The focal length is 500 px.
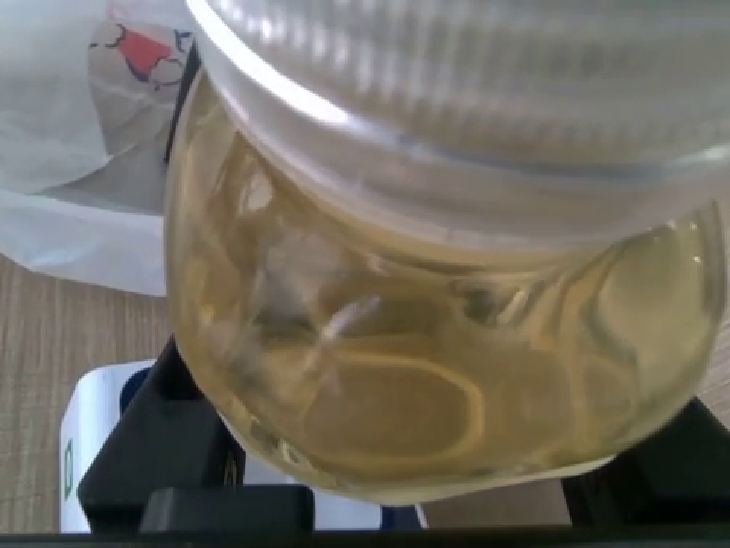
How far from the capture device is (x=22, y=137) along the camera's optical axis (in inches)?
9.46

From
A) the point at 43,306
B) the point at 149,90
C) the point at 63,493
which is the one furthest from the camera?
the point at 149,90

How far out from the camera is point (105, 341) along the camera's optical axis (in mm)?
212

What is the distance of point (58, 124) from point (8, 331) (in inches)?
4.87

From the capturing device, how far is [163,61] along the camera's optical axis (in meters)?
0.31

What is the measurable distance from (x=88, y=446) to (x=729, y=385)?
0.34 m

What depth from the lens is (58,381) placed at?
0.634ft

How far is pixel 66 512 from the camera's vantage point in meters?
0.16

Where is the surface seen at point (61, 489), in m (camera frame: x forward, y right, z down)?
(0.169, -0.108, 0.077)

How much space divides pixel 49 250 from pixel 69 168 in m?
0.05

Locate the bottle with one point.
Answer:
(447, 350)

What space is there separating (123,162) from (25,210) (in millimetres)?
68

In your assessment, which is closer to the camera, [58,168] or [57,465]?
[57,465]

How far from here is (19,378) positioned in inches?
7.35

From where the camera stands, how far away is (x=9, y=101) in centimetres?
24.9

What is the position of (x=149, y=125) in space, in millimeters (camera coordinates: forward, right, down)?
(293, -131, -90)

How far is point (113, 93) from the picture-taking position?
290 mm

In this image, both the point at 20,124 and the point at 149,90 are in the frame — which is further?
the point at 149,90
